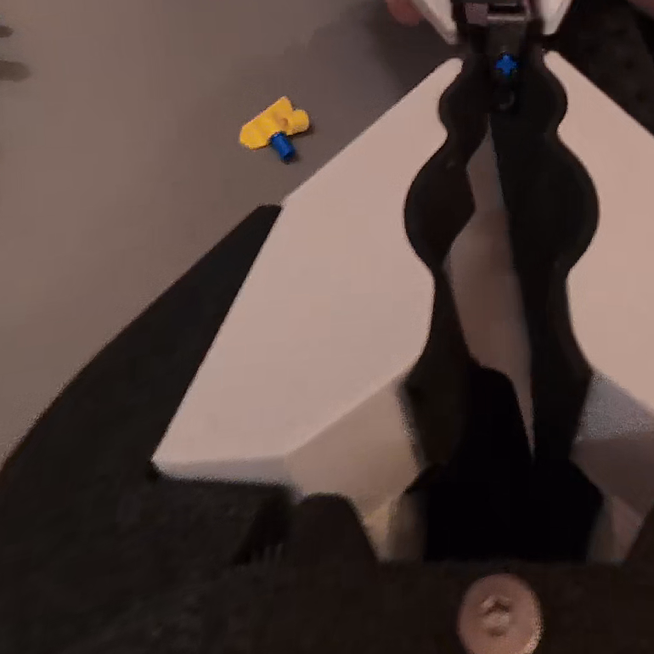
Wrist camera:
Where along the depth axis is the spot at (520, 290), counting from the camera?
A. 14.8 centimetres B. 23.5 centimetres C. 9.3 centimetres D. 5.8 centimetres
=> B. 23.5 centimetres
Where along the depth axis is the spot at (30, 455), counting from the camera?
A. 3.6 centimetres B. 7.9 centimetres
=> B. 7.9 centimetres
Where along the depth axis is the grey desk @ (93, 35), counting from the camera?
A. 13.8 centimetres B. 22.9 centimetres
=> B. 22.9 centimetres
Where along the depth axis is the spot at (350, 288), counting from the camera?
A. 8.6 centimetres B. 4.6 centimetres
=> A. 8.6 centimetres
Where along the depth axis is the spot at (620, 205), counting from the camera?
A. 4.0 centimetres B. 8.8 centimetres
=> B. 8.8 centimetres
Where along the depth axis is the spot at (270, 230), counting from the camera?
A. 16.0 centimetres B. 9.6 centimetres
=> B. 9.6 centimetres
